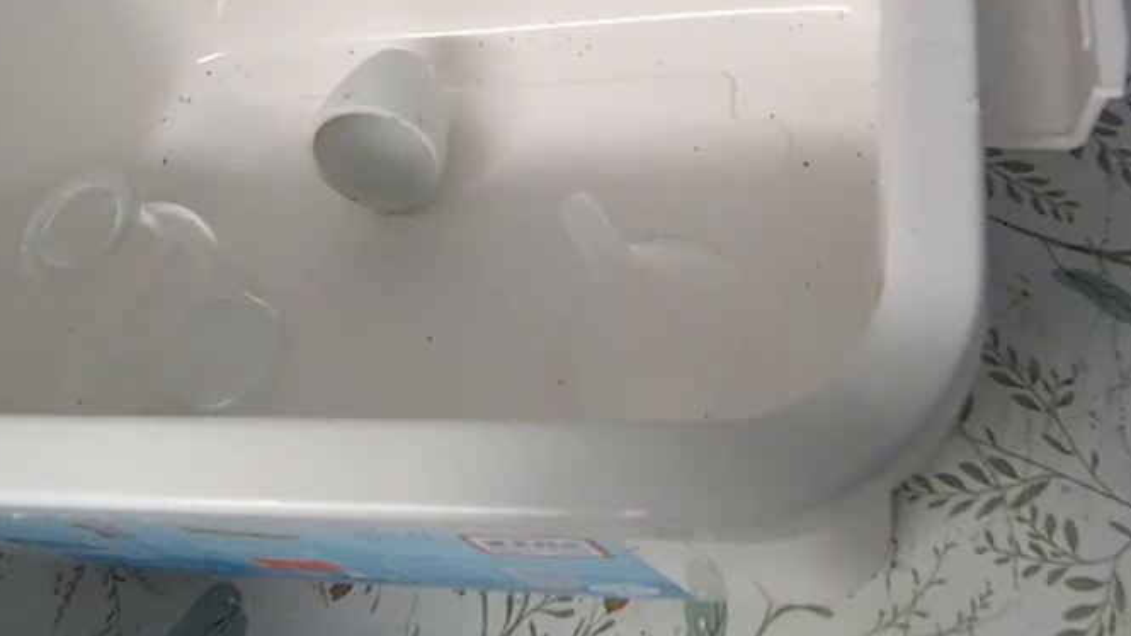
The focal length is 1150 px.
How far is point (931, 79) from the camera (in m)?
0.167
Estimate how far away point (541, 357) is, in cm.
35.4
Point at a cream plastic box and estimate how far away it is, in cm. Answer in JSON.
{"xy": [162, 439], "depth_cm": 16.9}
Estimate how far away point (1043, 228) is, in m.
0.337
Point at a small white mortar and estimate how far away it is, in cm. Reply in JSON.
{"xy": [380, 133], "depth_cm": 40.8}
